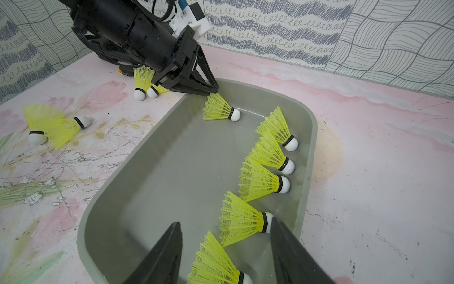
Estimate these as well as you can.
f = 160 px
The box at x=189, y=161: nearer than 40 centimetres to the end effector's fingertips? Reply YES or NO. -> YES
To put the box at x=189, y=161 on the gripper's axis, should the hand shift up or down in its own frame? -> down
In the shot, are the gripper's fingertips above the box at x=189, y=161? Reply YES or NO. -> NO
